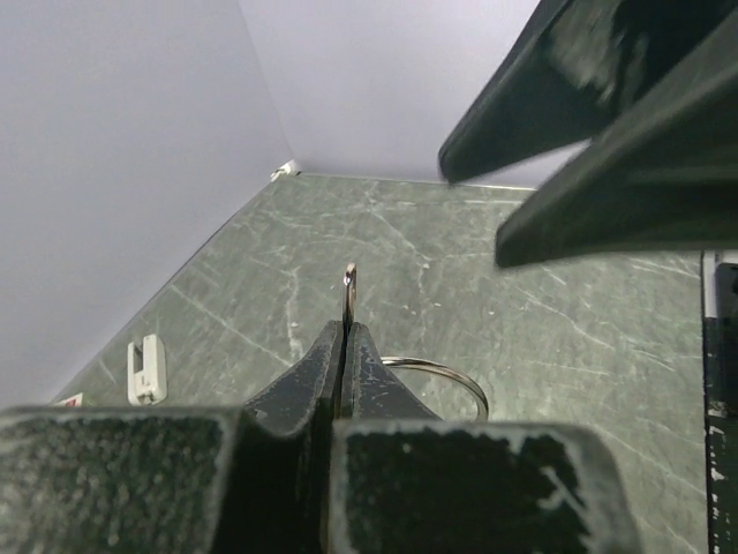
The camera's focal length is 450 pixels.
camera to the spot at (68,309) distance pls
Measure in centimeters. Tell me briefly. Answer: The camera is separated from the spot at (68,309) by 61.3 cm.
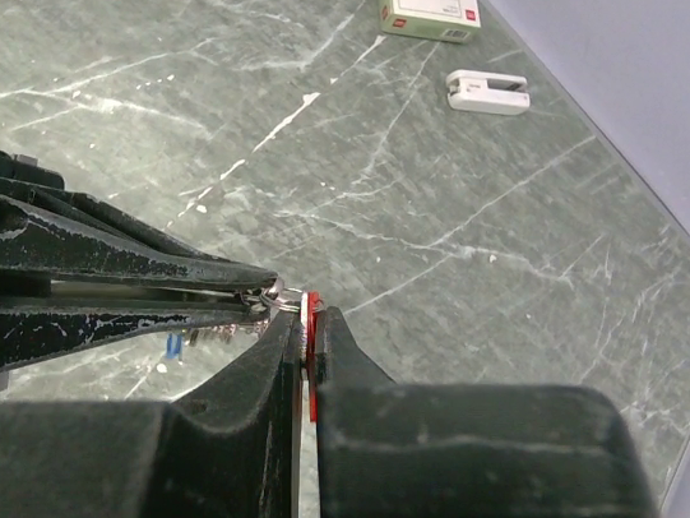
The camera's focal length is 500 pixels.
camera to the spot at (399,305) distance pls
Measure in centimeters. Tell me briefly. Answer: The camera is separated from the spot at (399,305) by 50.5 cm.
